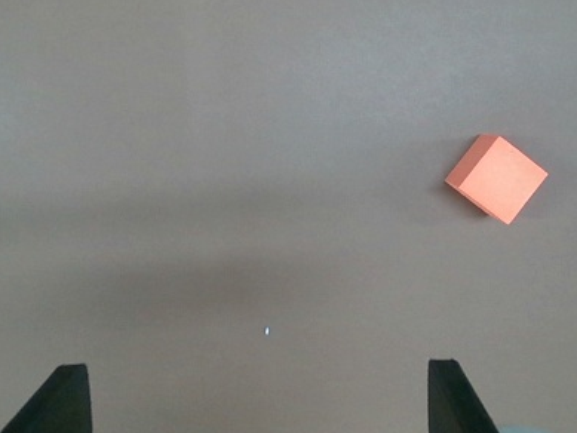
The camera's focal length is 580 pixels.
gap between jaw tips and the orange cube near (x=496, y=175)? 419 mm.
